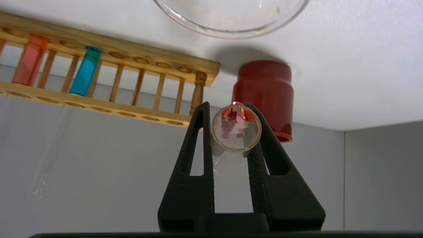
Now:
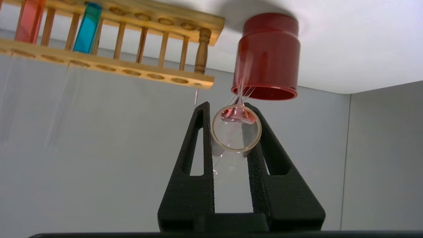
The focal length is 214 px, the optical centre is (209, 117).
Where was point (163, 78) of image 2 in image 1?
[158, 120]
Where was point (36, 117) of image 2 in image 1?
[25, 152]
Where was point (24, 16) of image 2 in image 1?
[26, 57]
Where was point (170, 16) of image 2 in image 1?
[167, 60]
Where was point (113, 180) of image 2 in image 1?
[100, 222]
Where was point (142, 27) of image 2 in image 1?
[140, 69]
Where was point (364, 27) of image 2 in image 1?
[353, 75]
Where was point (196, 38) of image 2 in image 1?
[192, 80]
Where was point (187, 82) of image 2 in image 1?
[182, 124]
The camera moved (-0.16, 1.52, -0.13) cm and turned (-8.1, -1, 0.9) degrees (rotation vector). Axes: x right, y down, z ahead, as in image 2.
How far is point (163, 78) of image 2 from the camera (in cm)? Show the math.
In image 1: (158, 120)
Lens distortion: small
With the camera's turn undone = (158, 120) rotated by (8.1, 1, -0.9) degrees = (161, 90)
Parallax in y = 90 - 78 = 12 px
Pixels from centre = 90 - 117 = -27 px
Depth = (focal length × move down - pixels from centre × move ahead) / parallax = (214 × 1.52 - (-27) × (-0.13)) / 12 = (325.28 - 3.51) / 12 = 321.77 / 12 = 26.8 cm
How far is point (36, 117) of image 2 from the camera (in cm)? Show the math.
In image 1: (25, 152)
Lens distortion: small
With the camera's turn undone = (25, 152) rotated by (8.1, 1, -0.9) degrees = (34, 124)
Parallax in y = 124 - 117 = 7 px, too small to triangulate
Estimated depth ≈ 40.1 cm
